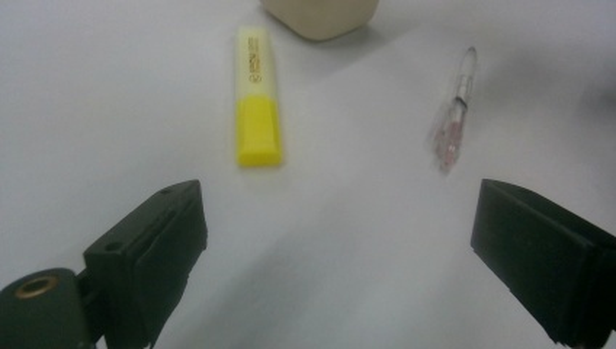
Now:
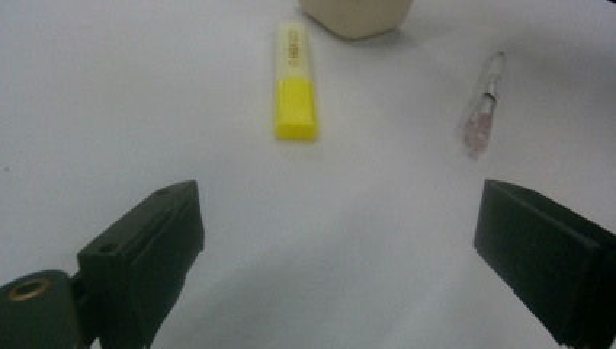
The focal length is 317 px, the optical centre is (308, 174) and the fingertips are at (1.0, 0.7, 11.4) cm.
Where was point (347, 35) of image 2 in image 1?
[313, 37]
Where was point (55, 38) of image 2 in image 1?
out of view
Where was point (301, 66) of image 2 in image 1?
[262, 81]
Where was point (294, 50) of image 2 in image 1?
[255, 62]
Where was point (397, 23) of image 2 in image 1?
[365, 21]
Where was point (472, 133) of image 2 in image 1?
[444, 144]
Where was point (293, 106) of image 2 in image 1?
[255, 131]
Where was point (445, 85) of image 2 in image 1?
[416, 88]
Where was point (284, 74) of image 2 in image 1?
[244, 93]
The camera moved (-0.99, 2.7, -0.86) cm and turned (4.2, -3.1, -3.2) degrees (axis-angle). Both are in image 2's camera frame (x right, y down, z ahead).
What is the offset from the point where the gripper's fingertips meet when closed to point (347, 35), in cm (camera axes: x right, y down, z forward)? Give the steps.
In image 1: (313, 37)
Lens distortion: small
Without the rotation = (313, 37) rotated by (-4.2, 3.1, 3.2) degrees = (337, 64)
Parallax in y = 64 − 35 = 29 px
Pixels from centre = 64 − 174 = -110 px
Depth = (focal length × move down − pixels from centre × move ahead) ÷ parallax = (317 × 2.7 − (-110) × (-0.86)) ÷ 29 = (855.9 − 94.6) ÷ 29 = 761.3 ÷ 29 = 26.3 cm
Right of the camera = (x − centre x) × depth ÷ focal length = (347 − 308) × 26.3 ÷ 317 = 3.2 cm
Down from the camera = (y − centre y) × depth ÷ focal length = (35 − 174) × 26.3 ÷ 317 = -11.5 cm
Offset = (right, down, depth) − fingertips = (3.2, -11.5, 26.3) − (1.0, 0.7, 11.4) = (2.2, -12.2, 14.9) cm
Would the fingertips close on that exact spot? no
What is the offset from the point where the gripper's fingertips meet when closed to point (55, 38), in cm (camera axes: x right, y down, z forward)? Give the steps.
In image 1: out of view, so can't triangulate
Estimated depth ≈ 21.1 cm
Right of the camera ≈ -17.0 cm
Down from the camera ≈ -9.2 cm
Offset = (right, down, depth) − fingertips = (-17.0, -9.2, 21.1) − (1.0, 0.7, 11.4) = (-18.0, -9.9, 9.7) cm
Would the fingertips close on that exact spot? no
